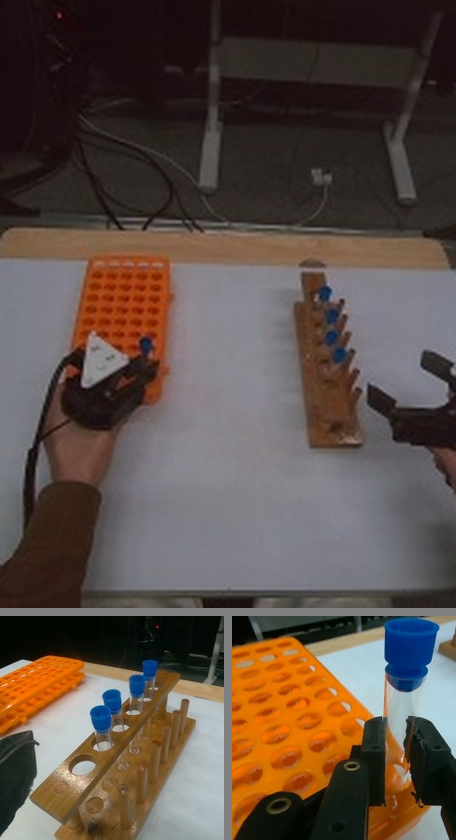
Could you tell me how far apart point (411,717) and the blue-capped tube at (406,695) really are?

About 1.0 centimeters

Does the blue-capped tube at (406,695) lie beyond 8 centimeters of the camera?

No

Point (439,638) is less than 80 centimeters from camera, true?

Yes

